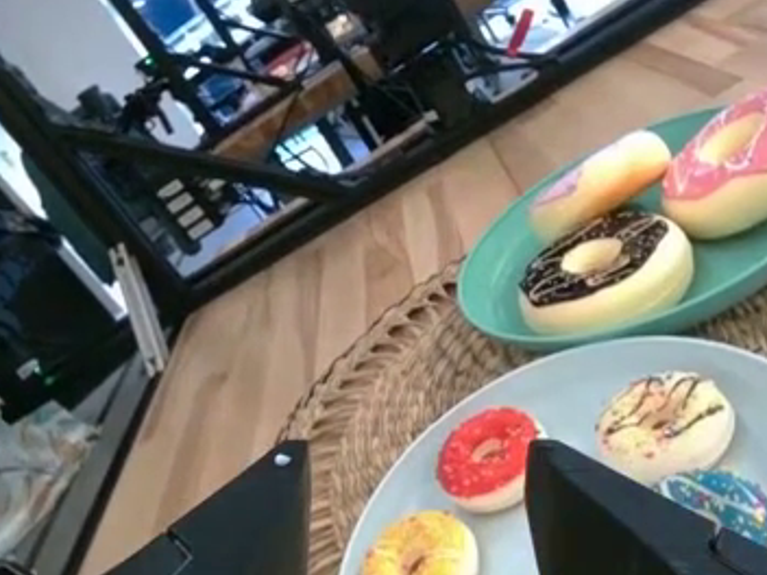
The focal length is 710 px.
For the TCP to aim directly at the small blue donut at pixel [713, 493], the required in-plane correction is 10.1 centimeters right and 6.4 centimeters down.
The distance separating the green plate at pixel [757, 264] from the fingertips is 24.1 centimeters.
The approach-axis offset between the TCP and the small blue donut at pixel [713, 493] is 10.0 centimeters.
